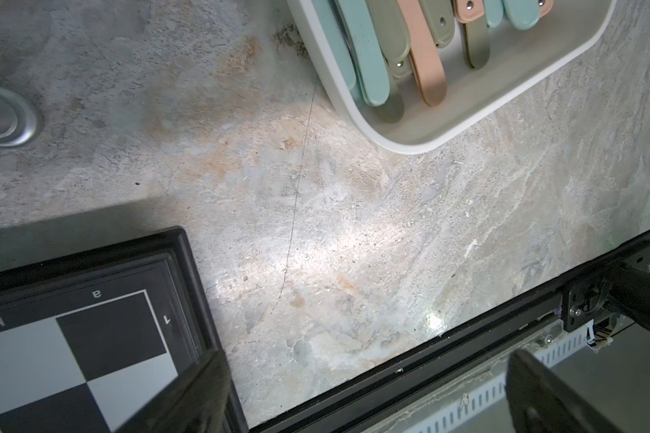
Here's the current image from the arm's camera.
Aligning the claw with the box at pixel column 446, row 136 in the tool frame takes 5.3 cm right and 4.0 cm up.
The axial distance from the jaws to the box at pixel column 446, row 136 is 12.0 cm.
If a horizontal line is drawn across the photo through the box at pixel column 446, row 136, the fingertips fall below it.
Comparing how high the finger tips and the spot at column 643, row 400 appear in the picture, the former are higher.
